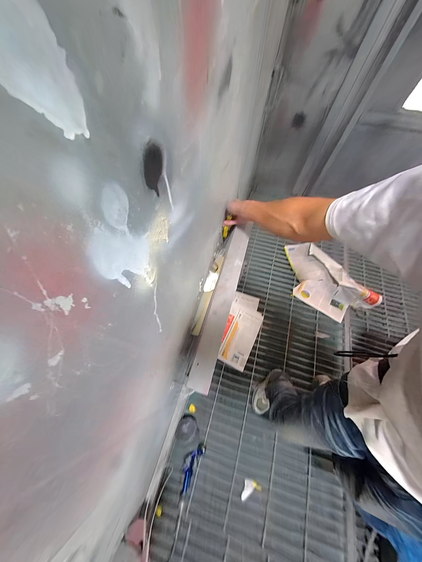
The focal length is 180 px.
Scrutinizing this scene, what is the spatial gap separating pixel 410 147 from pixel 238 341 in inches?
66.24

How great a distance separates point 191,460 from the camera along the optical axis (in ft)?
2.921

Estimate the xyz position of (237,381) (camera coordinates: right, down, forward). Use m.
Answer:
(0.159, 0.614, 1.117)

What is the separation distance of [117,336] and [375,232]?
1.106 ft

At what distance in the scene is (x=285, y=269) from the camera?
56.59 inches

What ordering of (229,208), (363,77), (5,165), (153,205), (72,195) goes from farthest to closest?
1. (363,77)
2. (229,208)
3. (153,205)
4. (72,195)
5. (5,165)

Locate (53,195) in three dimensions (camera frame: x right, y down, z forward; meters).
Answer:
(-0.073, -0.040, 0.086)

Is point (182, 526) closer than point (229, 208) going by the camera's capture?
No

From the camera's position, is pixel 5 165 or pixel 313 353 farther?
pixel 313 353

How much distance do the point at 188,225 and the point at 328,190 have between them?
5.701ft

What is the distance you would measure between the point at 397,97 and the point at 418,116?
0.168m

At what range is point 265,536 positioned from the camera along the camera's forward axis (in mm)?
840

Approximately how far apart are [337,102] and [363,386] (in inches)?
61.66

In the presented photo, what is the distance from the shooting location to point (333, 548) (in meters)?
0.806

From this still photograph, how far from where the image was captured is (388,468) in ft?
1.082

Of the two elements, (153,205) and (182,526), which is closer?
(153,205)

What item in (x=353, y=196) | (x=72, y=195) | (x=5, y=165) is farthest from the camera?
(x=353, y=196)

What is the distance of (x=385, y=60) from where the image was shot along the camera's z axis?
3.069 ft

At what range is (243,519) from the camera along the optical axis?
2.804 feet

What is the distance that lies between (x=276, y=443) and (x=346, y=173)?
188.4 cm

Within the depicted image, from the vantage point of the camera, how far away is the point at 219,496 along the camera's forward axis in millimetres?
891

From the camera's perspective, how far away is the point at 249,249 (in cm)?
149.1

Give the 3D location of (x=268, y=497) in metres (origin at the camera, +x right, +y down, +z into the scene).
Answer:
(0.279, 1.057, 0.893)
